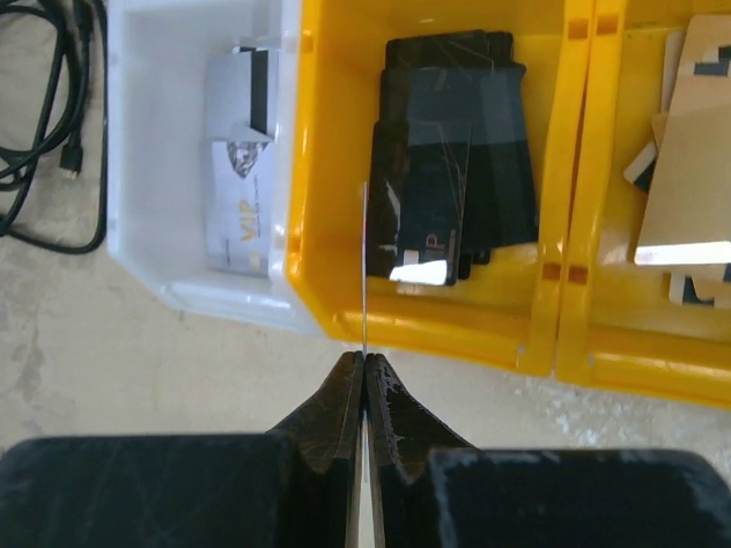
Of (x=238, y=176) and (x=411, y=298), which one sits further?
(x=238, y=176)

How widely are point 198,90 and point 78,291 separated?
0.690 feet

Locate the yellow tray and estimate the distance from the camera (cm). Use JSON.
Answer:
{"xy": [428, 325], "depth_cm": 24.4}

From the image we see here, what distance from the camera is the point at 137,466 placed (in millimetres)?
32

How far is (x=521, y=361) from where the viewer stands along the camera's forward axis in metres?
0.225

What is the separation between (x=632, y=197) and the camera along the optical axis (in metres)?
0.238

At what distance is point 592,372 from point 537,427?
0.068 metres

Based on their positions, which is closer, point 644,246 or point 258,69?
point 644,246

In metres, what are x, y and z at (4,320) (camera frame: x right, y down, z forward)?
(-0.329, 0.043, 0.456)

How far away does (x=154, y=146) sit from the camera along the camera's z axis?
0.939 ft

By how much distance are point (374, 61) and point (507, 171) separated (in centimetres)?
8.8

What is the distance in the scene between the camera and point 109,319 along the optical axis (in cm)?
39.9

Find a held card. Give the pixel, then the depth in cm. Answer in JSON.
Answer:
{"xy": [364, 273], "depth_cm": 27.6}

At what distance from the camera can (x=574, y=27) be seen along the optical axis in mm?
177

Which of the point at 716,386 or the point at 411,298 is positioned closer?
the point at 716,386

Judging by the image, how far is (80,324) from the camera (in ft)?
1.358

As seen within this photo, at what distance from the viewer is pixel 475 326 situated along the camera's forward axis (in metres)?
0.242

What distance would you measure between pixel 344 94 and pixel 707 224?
0.173 m

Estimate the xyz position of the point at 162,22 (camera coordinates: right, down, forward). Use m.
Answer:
(-0.108, -0.134, 0.269)

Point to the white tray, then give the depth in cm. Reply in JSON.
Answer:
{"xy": [208, 305], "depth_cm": 30.5}
